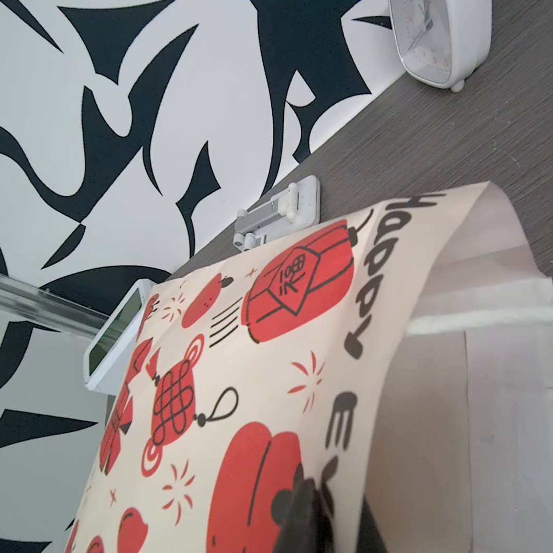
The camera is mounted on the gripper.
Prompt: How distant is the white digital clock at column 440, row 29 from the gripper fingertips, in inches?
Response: The separation between the fingertips and the white digital clock at column 440, row 29 measures 13.4 in.

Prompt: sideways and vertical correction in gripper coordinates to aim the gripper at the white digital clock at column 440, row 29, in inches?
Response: To center the white digital clock at column 440, row 29 on the tool axis, the gripper moves 3.9 in to the right and 5.7 in up.

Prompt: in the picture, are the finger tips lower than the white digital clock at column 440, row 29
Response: Yes.

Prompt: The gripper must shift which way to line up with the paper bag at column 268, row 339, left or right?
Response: To reach the paper bag at column 268, row 339, the hand has to go left.

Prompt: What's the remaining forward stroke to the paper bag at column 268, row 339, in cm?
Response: Along the tool axis, the paper bag at column 268, row 339 sits beyond the tool tip by 6.2 cm.

